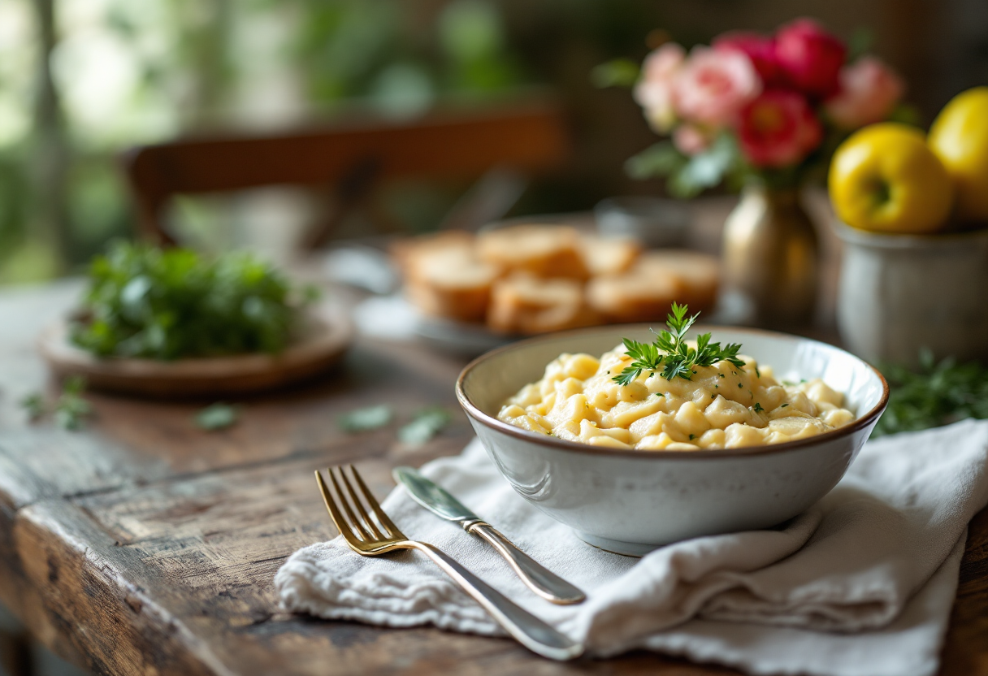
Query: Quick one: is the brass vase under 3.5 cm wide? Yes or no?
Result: no
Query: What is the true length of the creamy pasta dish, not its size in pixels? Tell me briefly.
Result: I'd guess 14.8 cm.
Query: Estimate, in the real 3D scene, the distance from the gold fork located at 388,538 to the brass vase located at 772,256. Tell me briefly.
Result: Approximately 43.0 cm.
